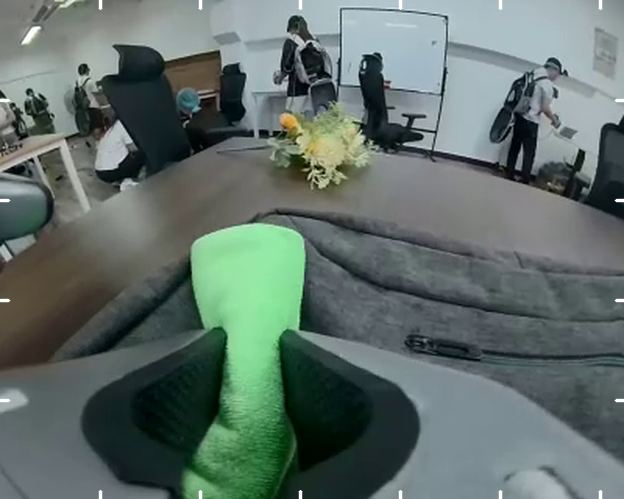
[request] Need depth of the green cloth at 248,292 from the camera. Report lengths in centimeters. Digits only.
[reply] 10.5
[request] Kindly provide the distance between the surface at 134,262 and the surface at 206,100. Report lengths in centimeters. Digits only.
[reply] 401.3
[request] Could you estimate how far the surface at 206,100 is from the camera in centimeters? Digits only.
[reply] 307.1
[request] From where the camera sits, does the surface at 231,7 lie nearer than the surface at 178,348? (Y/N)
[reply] N
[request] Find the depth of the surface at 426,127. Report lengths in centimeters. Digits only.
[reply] 267.6
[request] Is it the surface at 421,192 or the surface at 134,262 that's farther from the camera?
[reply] surface at 421,192
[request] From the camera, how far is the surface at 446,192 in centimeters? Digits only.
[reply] 39.3
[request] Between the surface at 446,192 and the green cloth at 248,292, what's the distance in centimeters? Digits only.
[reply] 40.7
